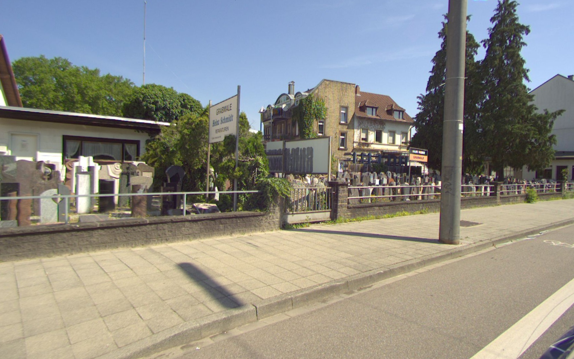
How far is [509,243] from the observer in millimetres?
7885

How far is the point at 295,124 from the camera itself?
4147cm

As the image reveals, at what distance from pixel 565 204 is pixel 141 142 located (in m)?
20.2

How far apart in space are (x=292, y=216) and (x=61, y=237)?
4632 millimetres

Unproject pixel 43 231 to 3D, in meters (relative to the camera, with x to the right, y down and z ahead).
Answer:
(-3.47, 0.71, 4.90)

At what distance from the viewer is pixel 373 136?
157 ft

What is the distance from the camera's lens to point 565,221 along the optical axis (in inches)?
456

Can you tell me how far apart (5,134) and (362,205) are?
1369 centimetres

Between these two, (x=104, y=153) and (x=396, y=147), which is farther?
(x=396, y=147)

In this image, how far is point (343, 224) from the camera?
8546mm

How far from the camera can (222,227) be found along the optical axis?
22.3 ft

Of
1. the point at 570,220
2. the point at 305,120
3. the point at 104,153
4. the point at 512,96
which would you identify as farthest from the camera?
the point at 305,120

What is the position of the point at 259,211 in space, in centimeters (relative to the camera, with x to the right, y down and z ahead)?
(-69, 75, 848)

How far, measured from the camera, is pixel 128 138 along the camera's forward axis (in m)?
15.8

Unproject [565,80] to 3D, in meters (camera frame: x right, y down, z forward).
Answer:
(34.46, -11.79, 43.24)

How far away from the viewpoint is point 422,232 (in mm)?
7891

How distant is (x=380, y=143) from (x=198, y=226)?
42.0m

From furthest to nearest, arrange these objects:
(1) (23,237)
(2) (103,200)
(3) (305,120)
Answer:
(3) (305,120) > (2) (103,200) > (1) (23,237)

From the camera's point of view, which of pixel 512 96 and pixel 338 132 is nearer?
pixel 512 96

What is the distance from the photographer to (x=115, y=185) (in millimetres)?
8780

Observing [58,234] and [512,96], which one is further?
[512,96]

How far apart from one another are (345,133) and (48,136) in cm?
3410

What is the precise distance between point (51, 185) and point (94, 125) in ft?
26.3
